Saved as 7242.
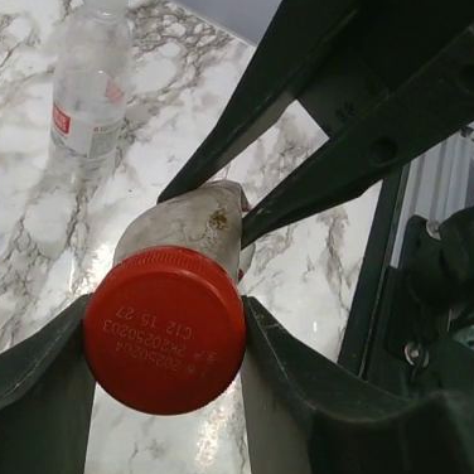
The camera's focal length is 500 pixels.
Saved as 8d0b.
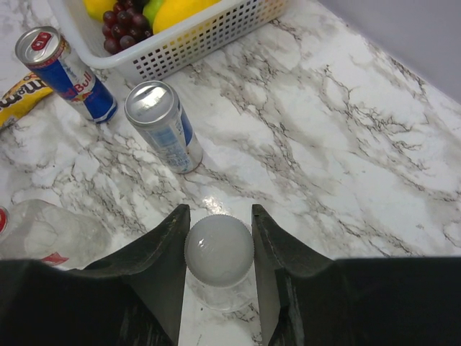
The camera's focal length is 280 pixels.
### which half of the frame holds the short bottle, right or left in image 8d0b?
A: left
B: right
A

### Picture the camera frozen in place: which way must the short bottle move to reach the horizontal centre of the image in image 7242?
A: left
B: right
B

